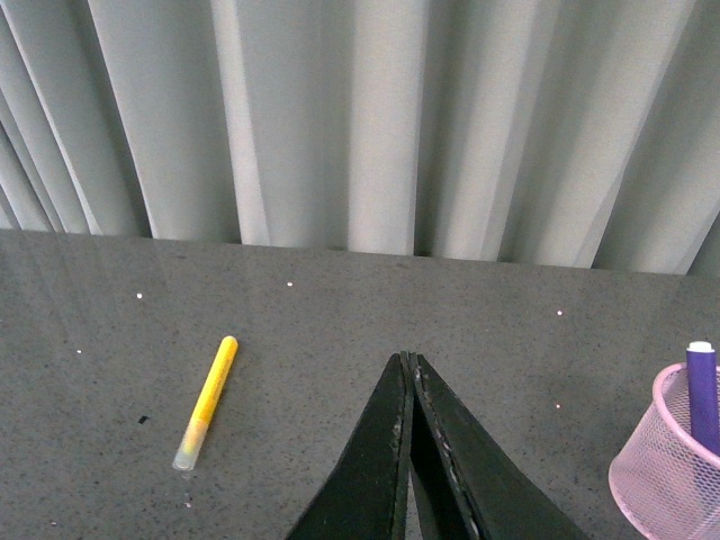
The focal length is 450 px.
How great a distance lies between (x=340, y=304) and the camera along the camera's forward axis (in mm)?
511

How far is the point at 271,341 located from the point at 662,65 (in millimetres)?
470

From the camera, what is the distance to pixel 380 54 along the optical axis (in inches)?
18.20

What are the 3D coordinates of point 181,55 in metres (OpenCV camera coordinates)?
(-0.195, -0.242, 0.487)

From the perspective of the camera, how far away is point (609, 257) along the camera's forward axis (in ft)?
2.022

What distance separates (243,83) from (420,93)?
0.188m

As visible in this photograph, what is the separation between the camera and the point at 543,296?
53.9 centimetres

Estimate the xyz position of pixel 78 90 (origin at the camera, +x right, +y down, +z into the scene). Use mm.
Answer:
(-322, -213, 508)

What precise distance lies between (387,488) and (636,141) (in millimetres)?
550

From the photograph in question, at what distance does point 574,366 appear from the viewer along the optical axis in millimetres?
439

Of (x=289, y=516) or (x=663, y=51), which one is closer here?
(x=289, y=516)

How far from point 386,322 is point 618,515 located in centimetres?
26.1

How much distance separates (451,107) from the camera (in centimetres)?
51.7

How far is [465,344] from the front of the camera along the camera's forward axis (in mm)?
460

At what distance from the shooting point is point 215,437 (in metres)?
0.356

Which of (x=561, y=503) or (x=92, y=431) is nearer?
(x=561, y=503)

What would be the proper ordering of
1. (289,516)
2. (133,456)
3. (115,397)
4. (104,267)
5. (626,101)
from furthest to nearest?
(104,267), (626,101), (115,397), (133,456), (289,516)
